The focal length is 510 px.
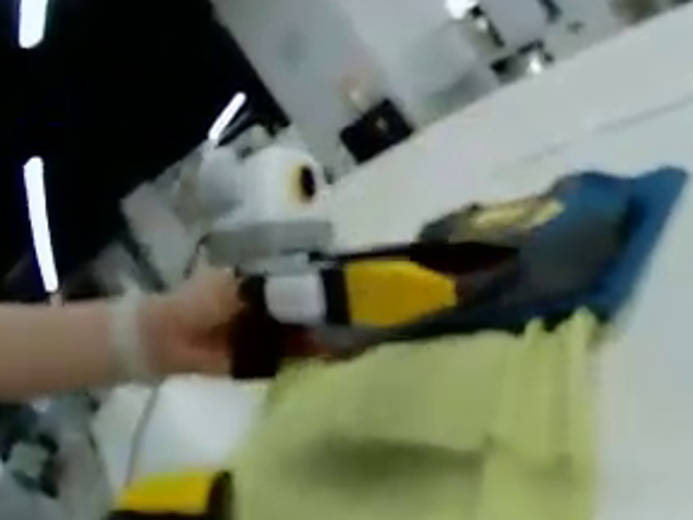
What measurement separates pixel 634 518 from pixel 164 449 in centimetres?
62.8

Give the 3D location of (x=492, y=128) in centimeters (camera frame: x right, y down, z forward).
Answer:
(25.5, -23.9, 85.3)

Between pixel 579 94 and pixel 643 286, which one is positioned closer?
pixel 643 286

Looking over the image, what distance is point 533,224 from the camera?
390mm

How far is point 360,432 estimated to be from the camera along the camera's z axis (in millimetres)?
317

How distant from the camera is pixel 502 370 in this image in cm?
26.0

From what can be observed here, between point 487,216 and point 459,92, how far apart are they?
9.150ft

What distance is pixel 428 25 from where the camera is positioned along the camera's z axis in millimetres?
3203

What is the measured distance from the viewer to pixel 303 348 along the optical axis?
32.0 cm

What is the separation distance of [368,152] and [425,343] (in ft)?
9.282

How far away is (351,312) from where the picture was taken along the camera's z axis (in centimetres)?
23.0

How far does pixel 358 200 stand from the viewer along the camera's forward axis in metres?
1.156

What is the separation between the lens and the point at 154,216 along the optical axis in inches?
241.87

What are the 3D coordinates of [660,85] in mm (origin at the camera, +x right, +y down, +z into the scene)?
(353, -210, 474)

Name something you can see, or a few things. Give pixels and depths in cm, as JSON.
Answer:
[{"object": "garment", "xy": [440, 492], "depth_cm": 21.8}, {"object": "pale strip", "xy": [619, 121], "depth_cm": 45.9}]

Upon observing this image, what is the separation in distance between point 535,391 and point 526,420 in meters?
0.018

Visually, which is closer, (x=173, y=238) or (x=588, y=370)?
(x=588, y=370)
